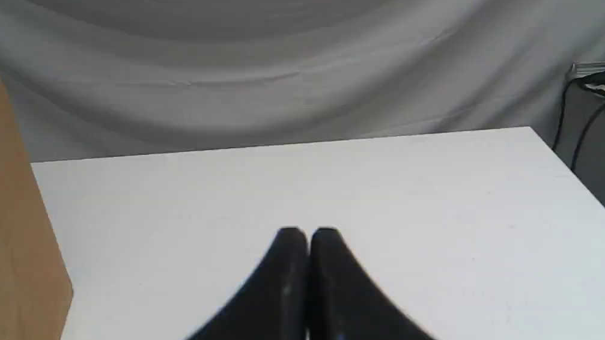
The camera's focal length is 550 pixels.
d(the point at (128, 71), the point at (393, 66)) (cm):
49.3
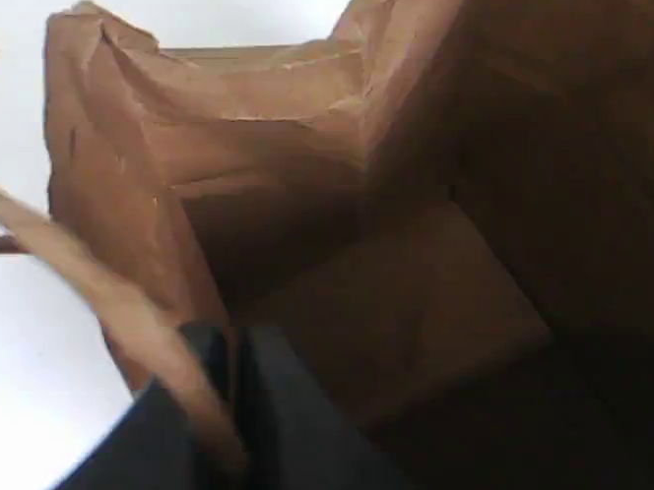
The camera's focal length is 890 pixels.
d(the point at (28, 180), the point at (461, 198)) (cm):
23.8
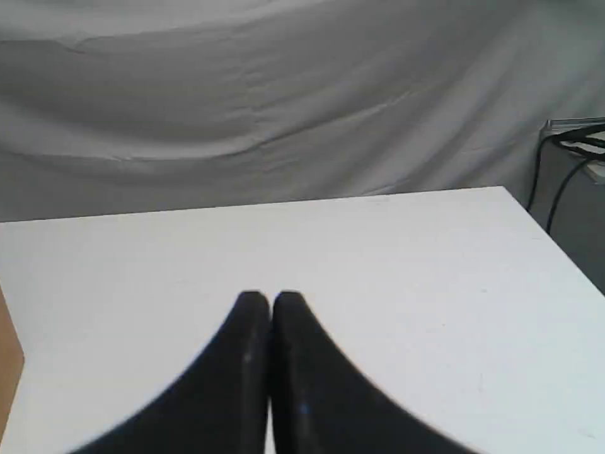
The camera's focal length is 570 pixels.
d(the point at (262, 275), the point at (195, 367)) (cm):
48.8
